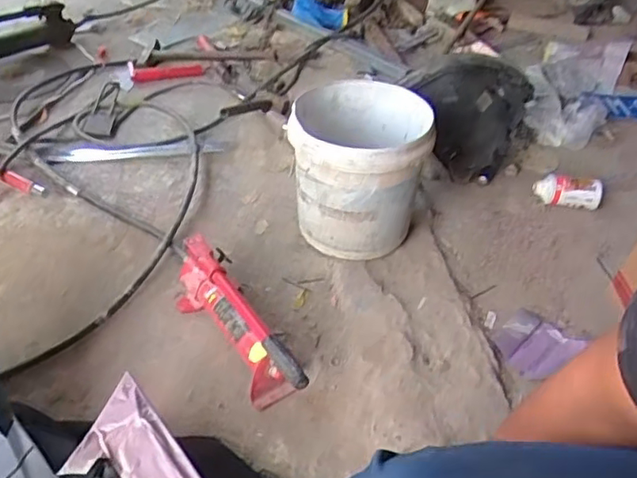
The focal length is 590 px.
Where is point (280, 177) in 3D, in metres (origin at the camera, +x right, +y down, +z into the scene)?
(-0.089, -0.142, 1.362)

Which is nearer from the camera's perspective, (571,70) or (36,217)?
(36,217)

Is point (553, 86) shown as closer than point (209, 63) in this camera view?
Yes

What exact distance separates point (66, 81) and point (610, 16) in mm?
1879

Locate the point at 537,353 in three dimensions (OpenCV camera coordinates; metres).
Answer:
(0.382, 0.200, 1.031)

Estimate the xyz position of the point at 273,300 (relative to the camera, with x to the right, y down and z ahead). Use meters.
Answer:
(-0.083, 0.114, 1.094)

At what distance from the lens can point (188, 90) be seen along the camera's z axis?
5.434 feet

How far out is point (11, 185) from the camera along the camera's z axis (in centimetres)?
128.5

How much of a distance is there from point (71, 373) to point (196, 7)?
1.500 m

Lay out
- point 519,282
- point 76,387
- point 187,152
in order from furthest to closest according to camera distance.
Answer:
point 187,152 > point 519,282 > point 76,387

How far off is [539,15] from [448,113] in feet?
3.596

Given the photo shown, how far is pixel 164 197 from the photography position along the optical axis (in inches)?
51.82

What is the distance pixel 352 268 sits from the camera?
1.134 m

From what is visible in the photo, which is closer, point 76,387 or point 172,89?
point 76,387

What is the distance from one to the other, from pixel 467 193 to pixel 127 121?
0.868m

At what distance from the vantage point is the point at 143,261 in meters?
1.127

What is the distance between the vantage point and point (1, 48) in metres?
1.738

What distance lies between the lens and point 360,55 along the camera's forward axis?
1.766 meters

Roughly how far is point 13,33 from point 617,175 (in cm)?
173.8

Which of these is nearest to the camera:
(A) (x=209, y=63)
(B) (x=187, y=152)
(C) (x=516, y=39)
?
(B) (x=187, y=152)

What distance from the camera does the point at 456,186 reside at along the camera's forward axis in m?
1.402

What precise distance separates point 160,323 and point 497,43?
1517mm

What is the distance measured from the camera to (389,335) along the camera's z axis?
101.1 cm
